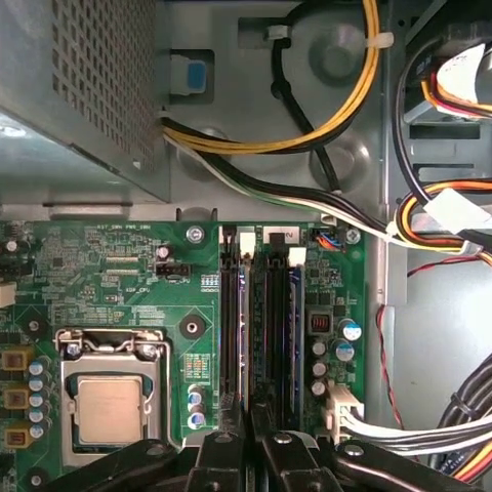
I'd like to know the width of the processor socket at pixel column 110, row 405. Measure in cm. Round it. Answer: 3 cm
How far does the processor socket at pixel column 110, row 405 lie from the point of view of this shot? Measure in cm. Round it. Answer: 19 cm
